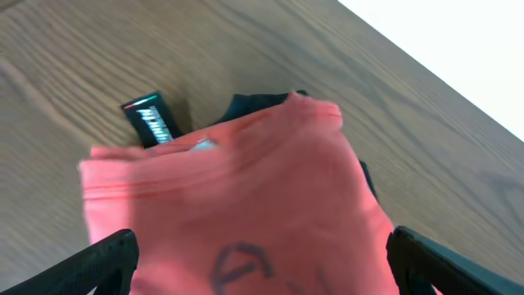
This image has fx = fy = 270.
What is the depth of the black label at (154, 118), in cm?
24.2
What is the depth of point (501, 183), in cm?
33.7
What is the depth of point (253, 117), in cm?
21.4
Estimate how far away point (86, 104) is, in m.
0.235
